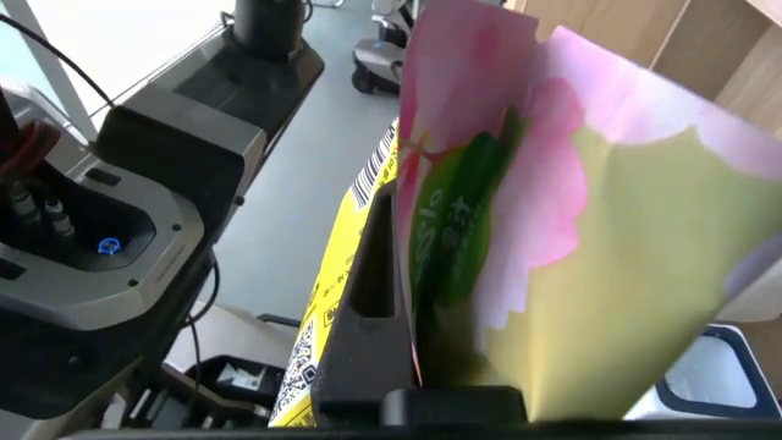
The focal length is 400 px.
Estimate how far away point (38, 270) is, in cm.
29.1
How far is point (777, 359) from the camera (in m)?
0.426
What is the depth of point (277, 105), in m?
0.466
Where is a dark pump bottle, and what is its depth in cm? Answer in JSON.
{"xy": [266, 18], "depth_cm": 46.8}
